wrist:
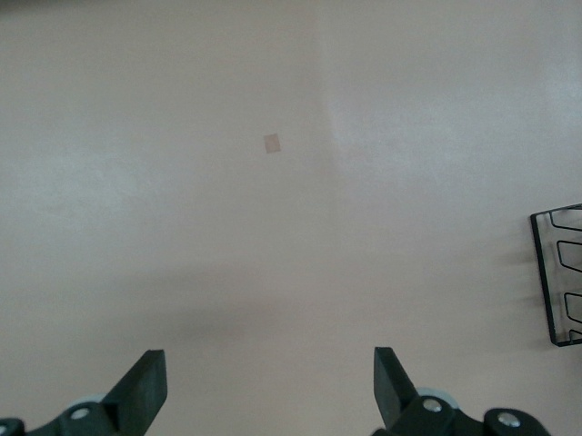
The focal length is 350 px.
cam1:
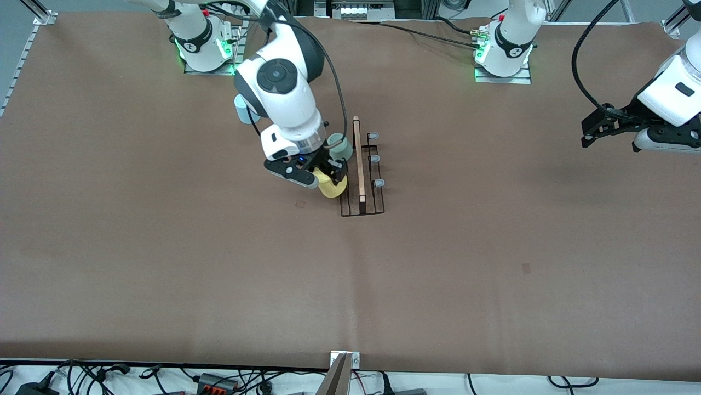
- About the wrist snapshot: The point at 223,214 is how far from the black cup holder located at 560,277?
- Approx. 57.0 cm.
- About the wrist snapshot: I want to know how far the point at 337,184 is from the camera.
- Approx. 58.1 cm.
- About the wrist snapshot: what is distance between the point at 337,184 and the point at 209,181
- Approx. 21.2 cm.
